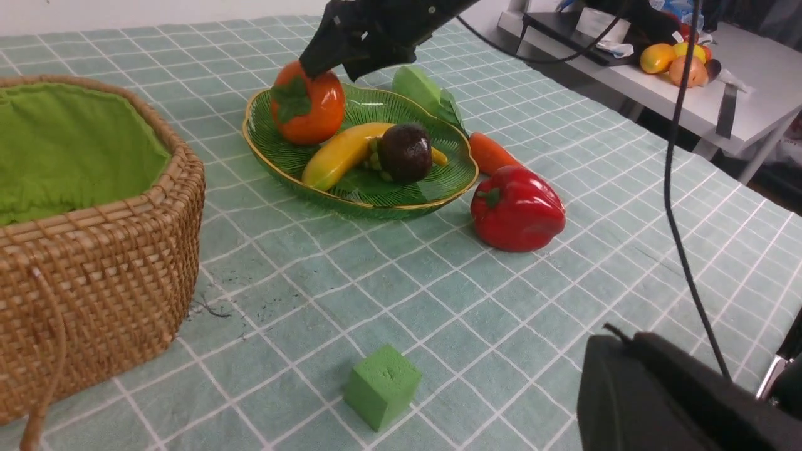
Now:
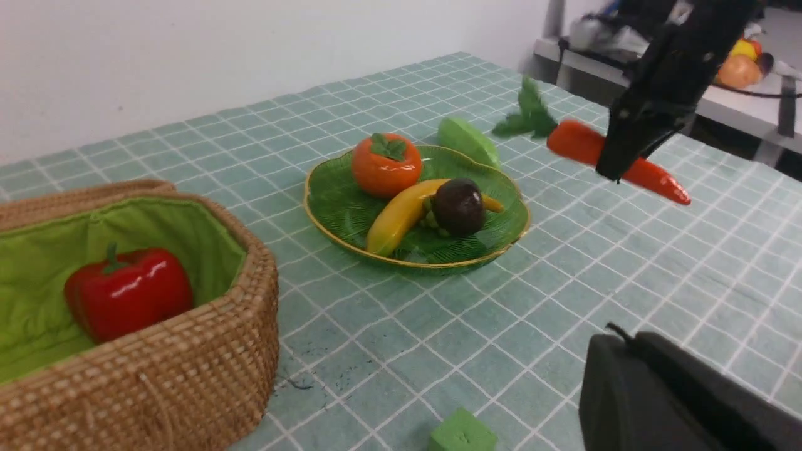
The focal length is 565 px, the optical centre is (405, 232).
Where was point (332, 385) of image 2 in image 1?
[253, 315]
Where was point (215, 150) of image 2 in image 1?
[151, 64]
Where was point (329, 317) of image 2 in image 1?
[257, 247]
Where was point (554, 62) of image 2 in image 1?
[515, 37]
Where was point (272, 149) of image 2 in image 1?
[213, 71]
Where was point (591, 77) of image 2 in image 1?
[549, 56]
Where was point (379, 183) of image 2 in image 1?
[325, 118]
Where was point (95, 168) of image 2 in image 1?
[10, 62]
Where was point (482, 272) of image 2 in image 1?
[422, 222]
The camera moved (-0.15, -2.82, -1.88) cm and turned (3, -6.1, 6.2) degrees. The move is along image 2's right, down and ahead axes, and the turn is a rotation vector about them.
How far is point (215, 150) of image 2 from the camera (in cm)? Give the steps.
Match in image 1: (151, 64)
Lens distortion: small
Without the rotation = (151, 64) rotated by (-3, 6.1, -6.2) degrees = (209, 126)
Shift in y = 126 − 150 = -24 px
Pixels from centre = 126 − 232 = -106 px
Depth = (focal length × move down − pixels from centre × move ahead) ÷ shift = (565 × (-2.82) − (-106) × (-1.88)) ÷ (-24) = (-1593.3 − 199.28) ÷ (-24) = -1792.58 ÷ (-24) = 74.7 cm
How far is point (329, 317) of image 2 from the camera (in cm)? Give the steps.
Match in image 1: (257, 247)
Lens distortion: small
Without the rotation = (257, 247) rotated by (-3, 6.1, -6.2) degrees = (323, 288)
Shift in y = 288 − 317 = -29 px
Pixels from centre = 288 − 232 = 56 px
Depth = (focal length × move down − pixels from centre × move ahead) ÷ shift = (565 × (-2.82) − 56 × (-1.88)) ÷ (-29) = (-1593.3 − (-105.28)) ÷ (-29) = -1488.02 ÷ (-29) = 51.3 cm
